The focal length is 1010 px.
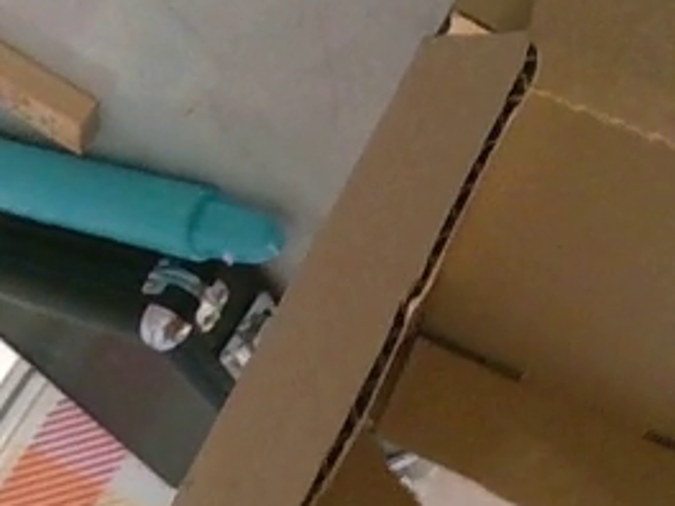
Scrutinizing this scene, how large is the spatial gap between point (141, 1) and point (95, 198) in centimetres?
12.3

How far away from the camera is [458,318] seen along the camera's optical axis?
0.393m

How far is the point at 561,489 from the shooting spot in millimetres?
403

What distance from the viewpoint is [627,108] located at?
150 mm

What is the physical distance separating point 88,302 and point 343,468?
0.154 m

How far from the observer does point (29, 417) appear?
0.924 m

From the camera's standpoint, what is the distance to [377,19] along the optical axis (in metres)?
0.300

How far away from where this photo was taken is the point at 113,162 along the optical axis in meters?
0.473

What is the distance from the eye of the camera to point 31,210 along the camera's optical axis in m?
0.476

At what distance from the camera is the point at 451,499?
653 millimetres

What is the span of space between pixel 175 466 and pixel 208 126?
0.327 metres

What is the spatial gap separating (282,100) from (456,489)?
0.353 metres

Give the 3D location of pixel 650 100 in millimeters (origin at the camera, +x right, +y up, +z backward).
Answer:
(45, 22, -150)

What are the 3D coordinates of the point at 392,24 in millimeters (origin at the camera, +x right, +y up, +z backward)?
(16, 65, -299)

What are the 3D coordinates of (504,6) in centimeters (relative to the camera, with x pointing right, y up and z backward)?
(2.5, 3.7, -15.8)

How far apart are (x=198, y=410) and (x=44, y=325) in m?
0.092

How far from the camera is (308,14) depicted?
12.39 inches

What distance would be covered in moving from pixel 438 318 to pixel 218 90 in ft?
0.403
